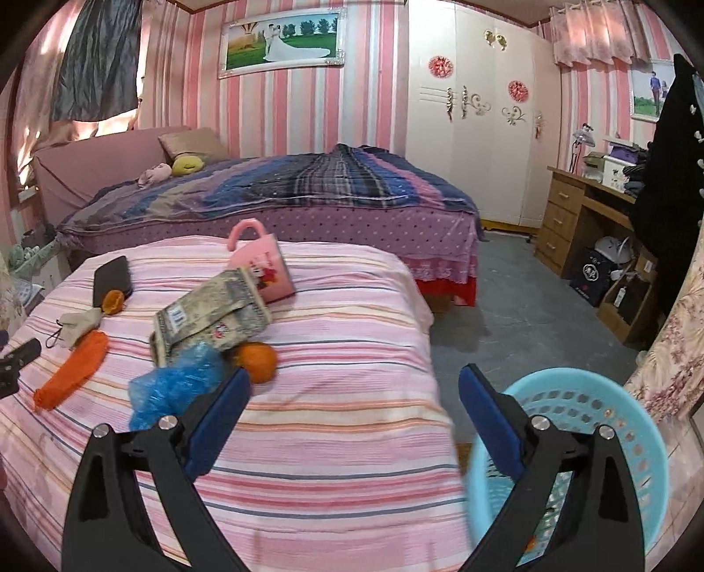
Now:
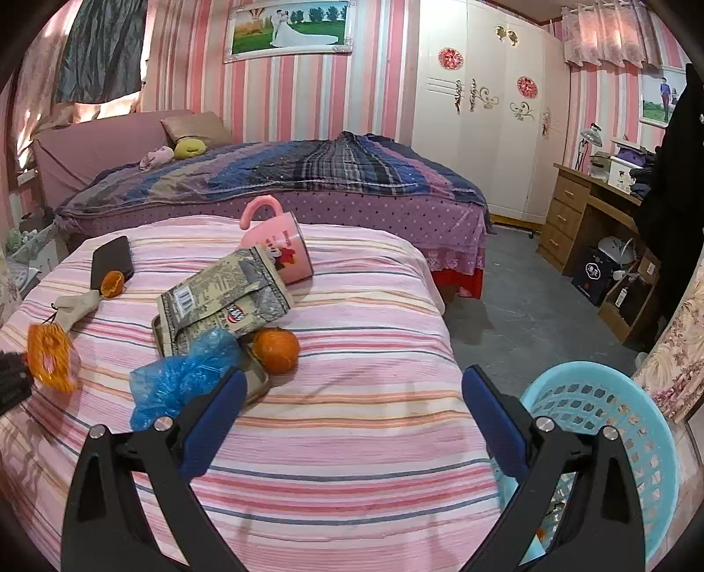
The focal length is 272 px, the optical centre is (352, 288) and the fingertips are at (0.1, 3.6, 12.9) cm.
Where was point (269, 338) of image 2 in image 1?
[249, 352]
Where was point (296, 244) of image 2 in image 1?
[277, 264]
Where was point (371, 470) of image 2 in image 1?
[335, 471]
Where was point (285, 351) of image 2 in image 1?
[264, 363]
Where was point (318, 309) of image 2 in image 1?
[297, 324]
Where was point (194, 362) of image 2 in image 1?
[182, 373]
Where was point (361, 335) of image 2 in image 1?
[336, 348]
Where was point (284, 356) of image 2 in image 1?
[263, 367]
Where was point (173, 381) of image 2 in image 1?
[164, 389]
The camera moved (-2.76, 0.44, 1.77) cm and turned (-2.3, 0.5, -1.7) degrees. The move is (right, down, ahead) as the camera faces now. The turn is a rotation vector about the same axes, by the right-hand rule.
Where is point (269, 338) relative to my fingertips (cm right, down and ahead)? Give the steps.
In image 1: (249, 352)
Lens distortion: too large to triangulate
Depth ≈ 19.8 cm
Right of the camera ≈ -6.4 cm
Down from the camera ≈ 3.8 cm
From the fingertips = (right, down, depth) - fingertips = (-6.4, 3.8, 19.8) - (0.1, 3.6, 12.9) = (-6.5, 0.2, 6.9) cm
Would closing now pinch that exact spot? no
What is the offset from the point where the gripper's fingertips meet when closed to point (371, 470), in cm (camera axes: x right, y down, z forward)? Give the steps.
In image 1: (335, 471)
Lens distortion: too large to triangulate
Depth ≈ 13.9 cm
Right of the camera ≈ 1.1 cm
Down from the camera ≈ 11.1 cm
From the fingertips = (right, down, depth) - fingertips = (1.1, 11.1, 13.9) - (0.1, 3.6, 12.9) = (1.0, 7.5, 1.0) cm
Would closing now pinch that exact spot? no
